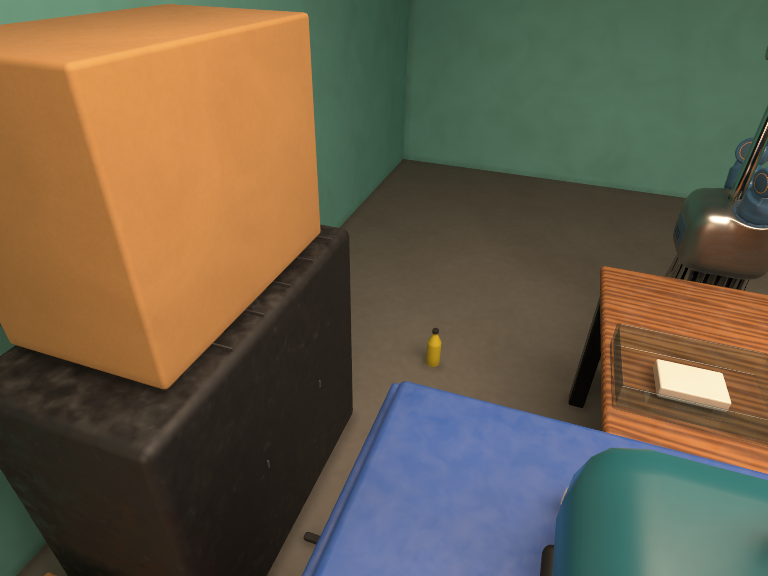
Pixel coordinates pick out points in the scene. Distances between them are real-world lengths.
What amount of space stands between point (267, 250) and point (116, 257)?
0.510m

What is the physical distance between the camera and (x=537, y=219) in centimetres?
405.6

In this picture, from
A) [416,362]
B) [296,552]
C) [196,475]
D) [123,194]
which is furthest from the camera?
[416,362]

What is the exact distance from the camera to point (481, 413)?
3.299 feet

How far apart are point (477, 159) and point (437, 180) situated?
1.708 ft

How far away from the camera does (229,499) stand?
1.342 metres

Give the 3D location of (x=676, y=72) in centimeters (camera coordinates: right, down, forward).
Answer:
(230.4, -169.8, 401.5)

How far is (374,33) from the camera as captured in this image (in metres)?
3.769

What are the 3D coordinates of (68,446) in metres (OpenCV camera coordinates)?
(-0.664, 0.333, 1.072)

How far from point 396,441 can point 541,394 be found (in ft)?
5.580

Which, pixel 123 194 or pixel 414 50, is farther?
pixel 414 50

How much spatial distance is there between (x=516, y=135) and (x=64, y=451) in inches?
173.57

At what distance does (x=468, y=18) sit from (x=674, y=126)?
6.344 ft

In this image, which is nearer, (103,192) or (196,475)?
(103,192)

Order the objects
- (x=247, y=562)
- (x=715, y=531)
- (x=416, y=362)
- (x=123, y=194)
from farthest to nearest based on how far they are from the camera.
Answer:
(x=416, y=362) > (x=247, y=562) > (x=123, y=194) > (x=715, y=531)

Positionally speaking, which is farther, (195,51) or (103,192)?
(195,51)

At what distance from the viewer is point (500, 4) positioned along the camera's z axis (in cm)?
416.7

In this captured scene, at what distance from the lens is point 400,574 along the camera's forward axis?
0.745 metres

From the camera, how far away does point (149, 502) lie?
108.6cm

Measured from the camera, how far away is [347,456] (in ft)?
7.019

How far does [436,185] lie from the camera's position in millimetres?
4594

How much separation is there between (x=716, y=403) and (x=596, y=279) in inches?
79.61

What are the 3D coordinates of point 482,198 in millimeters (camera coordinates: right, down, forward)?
(846, -768, 4375)
